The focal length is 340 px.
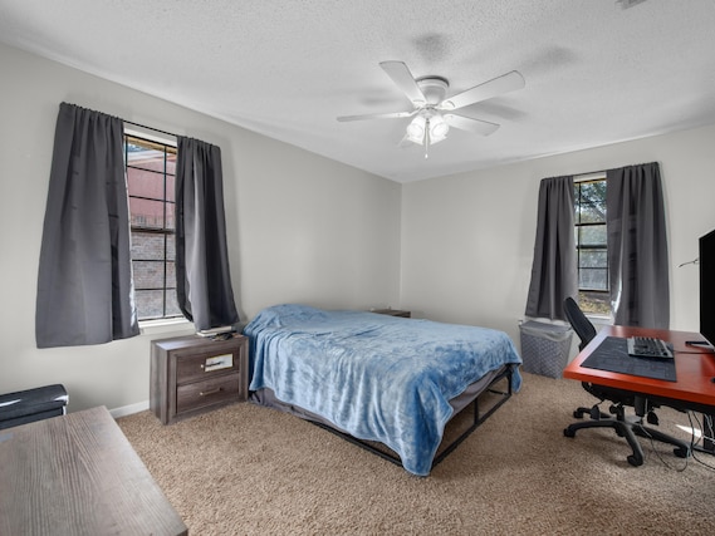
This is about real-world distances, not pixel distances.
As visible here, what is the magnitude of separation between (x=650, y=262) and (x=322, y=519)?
3.63 metres

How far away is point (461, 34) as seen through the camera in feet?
6.45

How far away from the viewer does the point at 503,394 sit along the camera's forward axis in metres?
3.14

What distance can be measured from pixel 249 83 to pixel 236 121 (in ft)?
2.59

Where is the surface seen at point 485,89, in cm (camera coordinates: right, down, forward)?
(81, -112, 210)

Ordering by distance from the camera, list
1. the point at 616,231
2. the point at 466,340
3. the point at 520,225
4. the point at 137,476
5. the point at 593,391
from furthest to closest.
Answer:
the point at 520,225
the point at 616,231
the point at 466,340
the point at 593,391
the point at 137,476

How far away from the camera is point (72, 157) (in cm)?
249

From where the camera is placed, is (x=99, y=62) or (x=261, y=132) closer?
(x=99, y=62)

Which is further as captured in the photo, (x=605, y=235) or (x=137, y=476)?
(x=605, y=235)

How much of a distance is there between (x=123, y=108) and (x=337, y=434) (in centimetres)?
301

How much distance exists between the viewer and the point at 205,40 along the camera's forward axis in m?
2.15

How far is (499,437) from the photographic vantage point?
2.40 meters

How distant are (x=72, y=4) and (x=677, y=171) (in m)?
4.87

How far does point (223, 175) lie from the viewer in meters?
3.35

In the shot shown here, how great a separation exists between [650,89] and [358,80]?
2.20 meters

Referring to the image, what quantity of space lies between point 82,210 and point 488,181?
4.28 meters

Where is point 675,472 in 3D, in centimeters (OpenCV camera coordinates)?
(192, 123, 196)

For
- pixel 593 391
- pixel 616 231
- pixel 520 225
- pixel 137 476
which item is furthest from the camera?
pixel 520 225

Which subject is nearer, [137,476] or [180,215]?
[137,476]

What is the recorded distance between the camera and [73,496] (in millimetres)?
874

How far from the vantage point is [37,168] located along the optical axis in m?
2.41

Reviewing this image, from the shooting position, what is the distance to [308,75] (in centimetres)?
249

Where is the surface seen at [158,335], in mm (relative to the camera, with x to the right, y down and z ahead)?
(-1682, 577, 2969)
